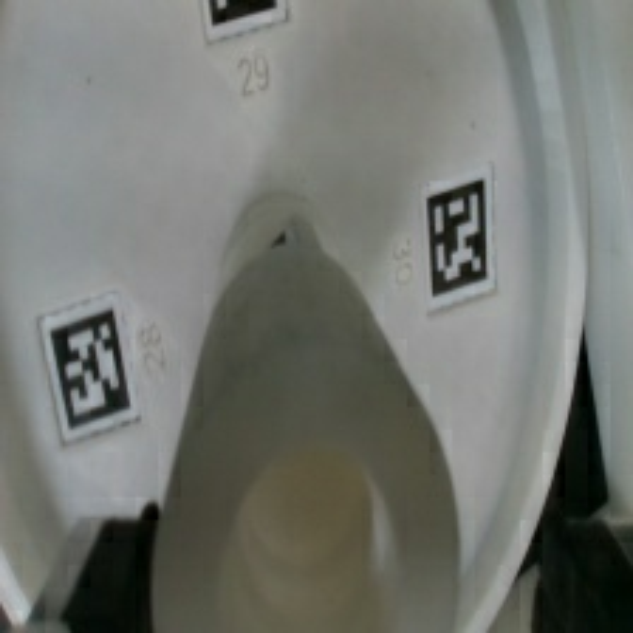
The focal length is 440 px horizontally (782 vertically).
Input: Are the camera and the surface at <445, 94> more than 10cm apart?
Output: yes
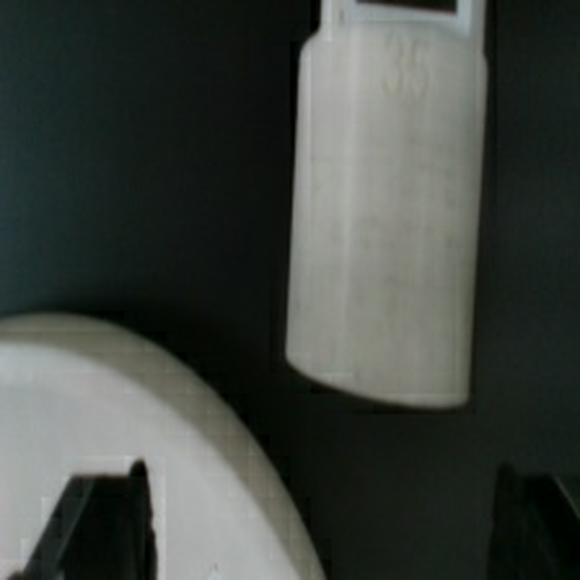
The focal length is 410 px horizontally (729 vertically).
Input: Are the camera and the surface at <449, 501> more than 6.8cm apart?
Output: yes
